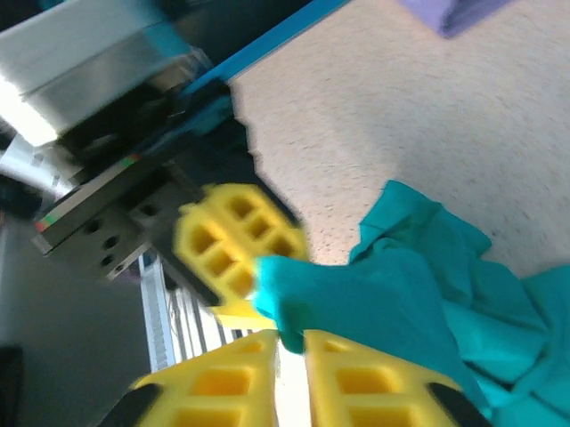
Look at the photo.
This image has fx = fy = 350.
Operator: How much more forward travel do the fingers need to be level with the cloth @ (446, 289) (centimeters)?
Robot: 16.3 cm
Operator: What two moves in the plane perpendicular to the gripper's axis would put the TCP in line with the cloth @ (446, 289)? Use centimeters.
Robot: Right: 13.0 cm; down: 10.8 cm
